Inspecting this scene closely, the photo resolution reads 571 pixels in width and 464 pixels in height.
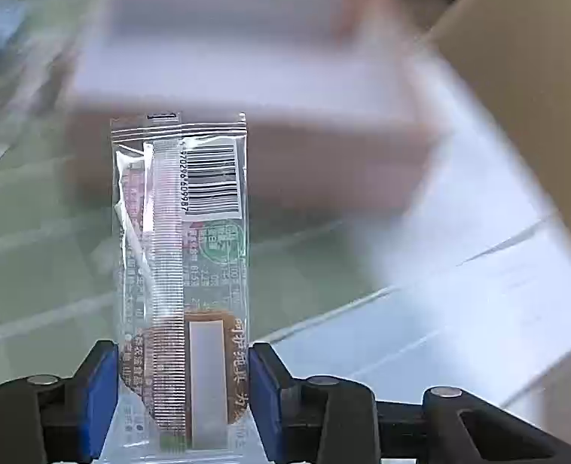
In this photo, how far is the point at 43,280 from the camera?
10.43 inches

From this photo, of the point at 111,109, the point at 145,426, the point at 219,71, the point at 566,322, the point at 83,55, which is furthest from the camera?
the point at 219,71

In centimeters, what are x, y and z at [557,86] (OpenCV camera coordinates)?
(34.9, -17.6, 63.1)

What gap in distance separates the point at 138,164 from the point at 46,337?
0.142m

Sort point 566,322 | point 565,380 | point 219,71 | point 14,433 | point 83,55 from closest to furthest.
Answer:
1. point 14,433
2. point 83,55
3. point 566,322
4. point 219,71
5. point 565,380

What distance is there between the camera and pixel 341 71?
419 mm

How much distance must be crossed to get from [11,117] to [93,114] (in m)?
0.109

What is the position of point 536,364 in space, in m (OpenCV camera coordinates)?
(0.148, 0.075, 0.296)

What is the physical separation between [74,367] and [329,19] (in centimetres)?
33.3

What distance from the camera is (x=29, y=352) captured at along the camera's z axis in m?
0.242

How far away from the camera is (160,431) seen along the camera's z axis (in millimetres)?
123

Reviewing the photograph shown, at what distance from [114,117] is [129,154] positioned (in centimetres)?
12.3

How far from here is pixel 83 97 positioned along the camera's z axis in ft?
0.828

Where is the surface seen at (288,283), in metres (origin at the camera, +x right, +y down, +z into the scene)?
(0.002, 0.027, 0.294)

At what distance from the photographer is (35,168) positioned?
0.306 meters

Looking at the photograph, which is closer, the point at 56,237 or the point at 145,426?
the point at 145,426

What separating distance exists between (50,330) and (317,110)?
233mm

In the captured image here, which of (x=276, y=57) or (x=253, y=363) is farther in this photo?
(x=276, y=57)

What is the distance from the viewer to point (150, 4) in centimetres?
40.9

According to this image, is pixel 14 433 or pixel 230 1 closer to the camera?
pixel 14 433

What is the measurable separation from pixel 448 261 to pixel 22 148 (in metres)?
0.266

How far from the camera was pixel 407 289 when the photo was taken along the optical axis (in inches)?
12.12

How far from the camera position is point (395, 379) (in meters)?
0.275
